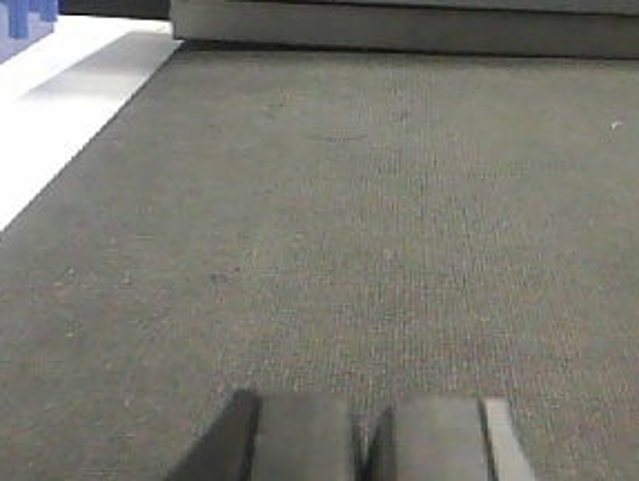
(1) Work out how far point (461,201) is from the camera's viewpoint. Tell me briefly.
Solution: From where the picture was taken, point (461,201) is about 0.648m away.
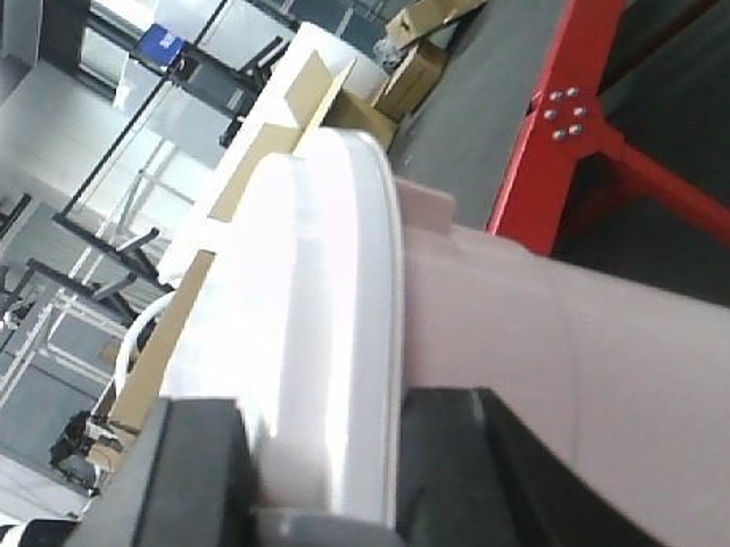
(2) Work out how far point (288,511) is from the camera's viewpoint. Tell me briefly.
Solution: From where the picture was taken, point (288,511) is about 0.096m away.
